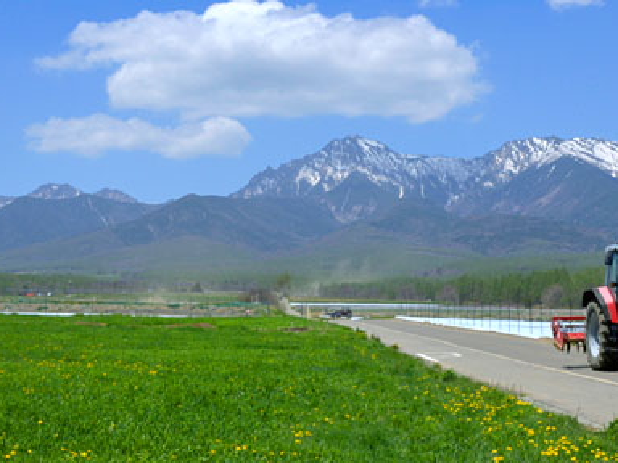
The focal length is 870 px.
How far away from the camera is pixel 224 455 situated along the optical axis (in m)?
9.11

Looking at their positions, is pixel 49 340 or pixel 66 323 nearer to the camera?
pixel 49 340

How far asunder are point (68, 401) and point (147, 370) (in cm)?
610

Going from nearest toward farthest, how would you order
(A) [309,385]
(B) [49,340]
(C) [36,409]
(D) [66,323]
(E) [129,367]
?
(C) [36,409]
(A) [309,385]
(E) [129,367]
(B) [49,340]
(D) [66,323]

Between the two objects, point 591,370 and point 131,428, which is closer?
point 131,428

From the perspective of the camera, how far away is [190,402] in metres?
13.6

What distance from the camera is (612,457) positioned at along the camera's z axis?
9.35 metres

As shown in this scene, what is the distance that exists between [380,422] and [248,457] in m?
3.22

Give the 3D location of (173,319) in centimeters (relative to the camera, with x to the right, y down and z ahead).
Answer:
(-1009, 665, 6758)

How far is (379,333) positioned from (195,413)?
45.1m

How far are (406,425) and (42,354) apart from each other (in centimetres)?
1561

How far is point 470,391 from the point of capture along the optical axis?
647 inches

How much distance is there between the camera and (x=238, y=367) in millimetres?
20589

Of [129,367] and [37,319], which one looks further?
[37,319]

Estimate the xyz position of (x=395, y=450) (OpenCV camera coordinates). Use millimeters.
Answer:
(958, 2456, 9649)

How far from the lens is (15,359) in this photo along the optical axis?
2268 cm

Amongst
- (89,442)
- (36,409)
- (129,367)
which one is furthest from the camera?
(129,367)

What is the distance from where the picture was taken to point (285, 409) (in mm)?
13071

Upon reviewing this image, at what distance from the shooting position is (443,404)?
13983 millimetres

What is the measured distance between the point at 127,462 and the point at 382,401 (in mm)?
6309

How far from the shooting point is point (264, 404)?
13637mm

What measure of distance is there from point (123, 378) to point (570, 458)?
10.2 metres

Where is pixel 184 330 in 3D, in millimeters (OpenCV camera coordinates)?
(-6351, 5147, 46288)
